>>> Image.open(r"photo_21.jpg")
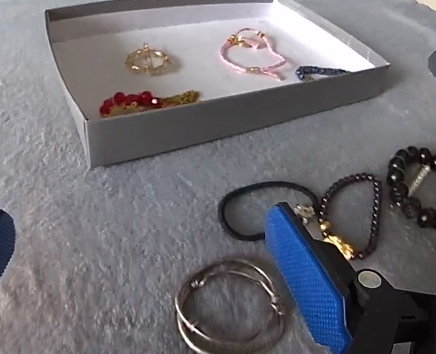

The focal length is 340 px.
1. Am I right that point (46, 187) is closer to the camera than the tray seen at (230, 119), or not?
Yes
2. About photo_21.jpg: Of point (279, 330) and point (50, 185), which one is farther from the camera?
point (50, 185)
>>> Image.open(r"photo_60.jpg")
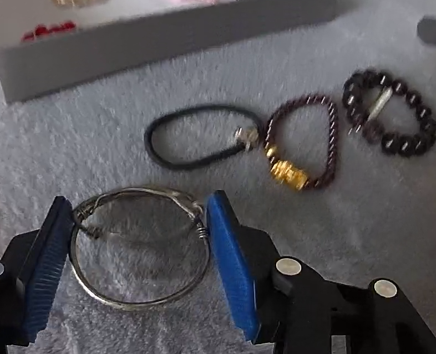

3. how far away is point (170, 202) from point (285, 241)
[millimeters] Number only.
52
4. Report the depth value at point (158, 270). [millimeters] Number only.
125
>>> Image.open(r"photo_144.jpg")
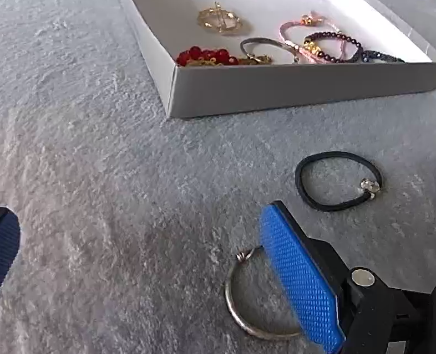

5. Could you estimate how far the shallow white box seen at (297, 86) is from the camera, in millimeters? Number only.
203
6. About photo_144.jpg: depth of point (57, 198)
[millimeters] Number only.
142
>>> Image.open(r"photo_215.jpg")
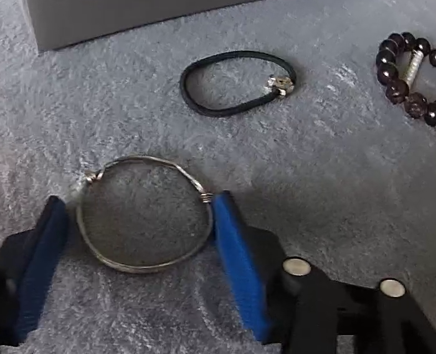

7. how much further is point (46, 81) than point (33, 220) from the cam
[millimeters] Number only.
35
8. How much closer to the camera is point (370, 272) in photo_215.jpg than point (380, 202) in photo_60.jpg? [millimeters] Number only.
48
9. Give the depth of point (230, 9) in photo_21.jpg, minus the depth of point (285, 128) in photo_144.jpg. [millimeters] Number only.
168
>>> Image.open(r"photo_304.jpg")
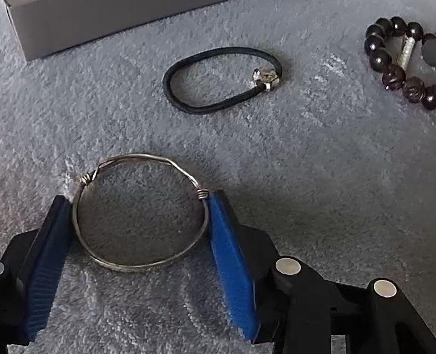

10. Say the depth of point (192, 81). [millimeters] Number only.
158
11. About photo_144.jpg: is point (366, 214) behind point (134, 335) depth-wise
Yes
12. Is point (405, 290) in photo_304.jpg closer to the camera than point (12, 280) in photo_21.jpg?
Yes
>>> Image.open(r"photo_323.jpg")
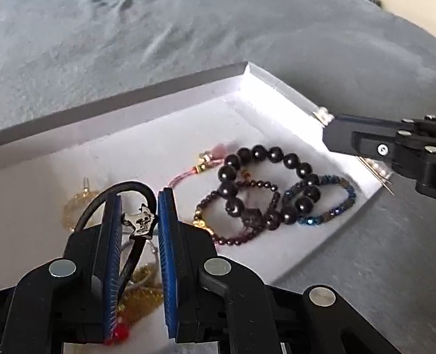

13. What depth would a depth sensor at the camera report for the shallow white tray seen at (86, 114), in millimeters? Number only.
257
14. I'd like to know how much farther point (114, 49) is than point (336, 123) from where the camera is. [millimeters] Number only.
223
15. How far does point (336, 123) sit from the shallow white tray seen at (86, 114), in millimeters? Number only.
189
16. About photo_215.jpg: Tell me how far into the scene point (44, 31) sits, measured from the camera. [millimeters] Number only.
140
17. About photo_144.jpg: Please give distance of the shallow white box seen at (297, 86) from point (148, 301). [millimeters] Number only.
149
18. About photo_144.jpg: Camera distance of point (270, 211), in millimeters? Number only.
118
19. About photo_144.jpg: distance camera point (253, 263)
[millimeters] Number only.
147
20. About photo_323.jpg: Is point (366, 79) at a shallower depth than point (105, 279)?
No
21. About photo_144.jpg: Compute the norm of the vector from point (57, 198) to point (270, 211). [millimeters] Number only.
93
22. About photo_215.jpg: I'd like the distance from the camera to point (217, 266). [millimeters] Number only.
113
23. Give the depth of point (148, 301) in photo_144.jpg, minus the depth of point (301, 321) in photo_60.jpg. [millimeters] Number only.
58
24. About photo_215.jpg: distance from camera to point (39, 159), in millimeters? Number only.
122
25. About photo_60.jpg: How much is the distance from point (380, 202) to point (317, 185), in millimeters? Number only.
40
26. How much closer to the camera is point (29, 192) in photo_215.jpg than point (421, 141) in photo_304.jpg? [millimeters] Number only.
40
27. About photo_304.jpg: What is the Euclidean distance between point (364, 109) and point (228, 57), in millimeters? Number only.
76
